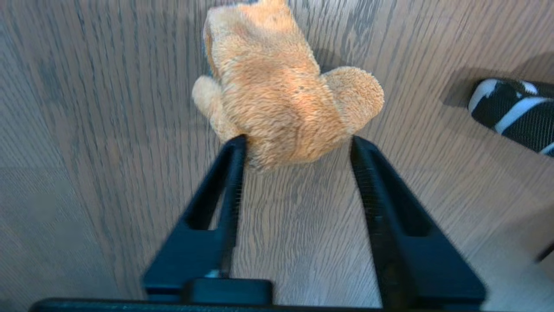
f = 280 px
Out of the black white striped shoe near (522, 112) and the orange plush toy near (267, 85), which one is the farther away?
black white striped shoe
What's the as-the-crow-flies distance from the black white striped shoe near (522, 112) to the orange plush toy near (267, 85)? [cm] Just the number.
18.0
